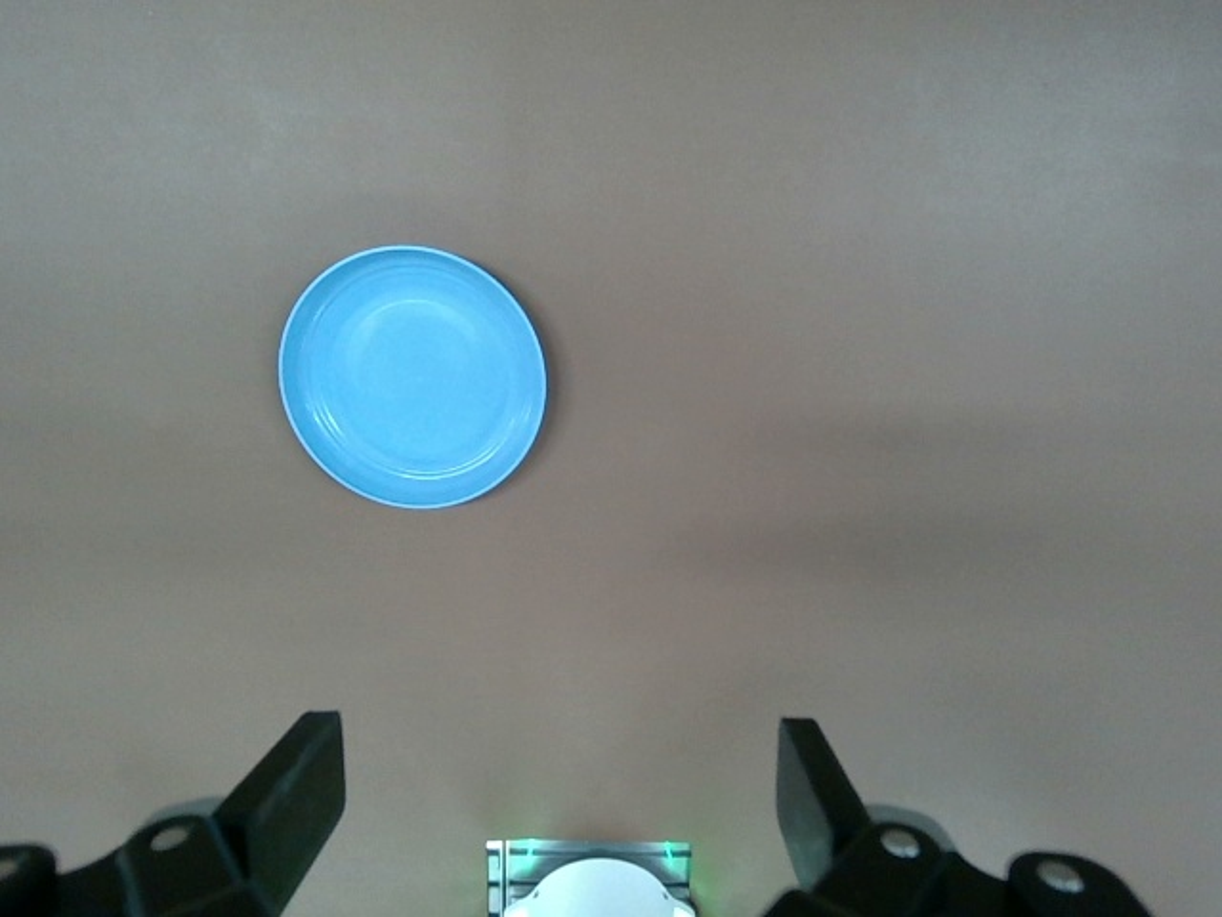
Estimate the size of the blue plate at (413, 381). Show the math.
Physical span ≈ 19.8 cm
Edges: (279, 377), (545, 377)
Span in the image = 545 − 279 = 266 px
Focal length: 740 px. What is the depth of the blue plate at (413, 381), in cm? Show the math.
Depth = focal length × physical span / span in the image = 740 × 19.8 / 266 = 55.1 cm
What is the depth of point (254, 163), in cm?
52.8
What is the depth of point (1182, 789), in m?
0.70
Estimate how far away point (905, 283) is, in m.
0.56
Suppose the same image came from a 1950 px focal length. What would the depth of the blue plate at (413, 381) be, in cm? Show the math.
Depth = focal length × physical span / span in the image = 1950 × 19.8 / 266 = 145.2 cm
